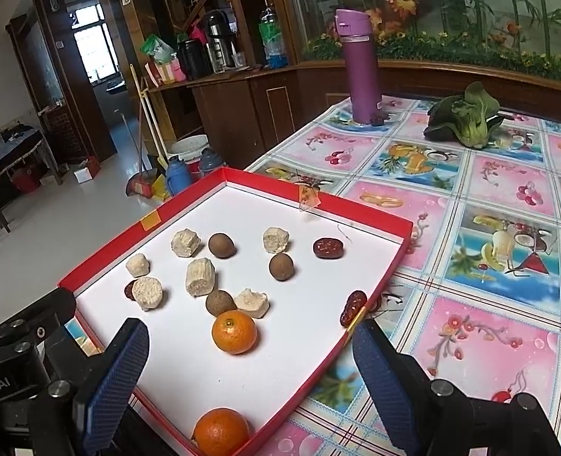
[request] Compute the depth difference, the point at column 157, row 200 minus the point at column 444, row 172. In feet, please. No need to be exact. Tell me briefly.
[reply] by 6ft
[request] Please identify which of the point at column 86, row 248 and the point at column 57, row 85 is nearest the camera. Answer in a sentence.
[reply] The point at column 86, row 248 is the nearer one.
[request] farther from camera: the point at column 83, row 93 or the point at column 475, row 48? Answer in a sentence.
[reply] The point at column 83, row 93 is the farther one.
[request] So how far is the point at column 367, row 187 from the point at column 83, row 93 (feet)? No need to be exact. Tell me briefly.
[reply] Roughly 12ft.
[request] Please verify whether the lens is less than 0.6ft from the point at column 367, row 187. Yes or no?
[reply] No.
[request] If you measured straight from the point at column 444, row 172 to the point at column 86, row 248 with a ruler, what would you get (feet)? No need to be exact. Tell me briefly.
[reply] 7ft or so.
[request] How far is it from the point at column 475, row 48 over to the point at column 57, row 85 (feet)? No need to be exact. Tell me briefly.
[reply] Roughly 14ft.
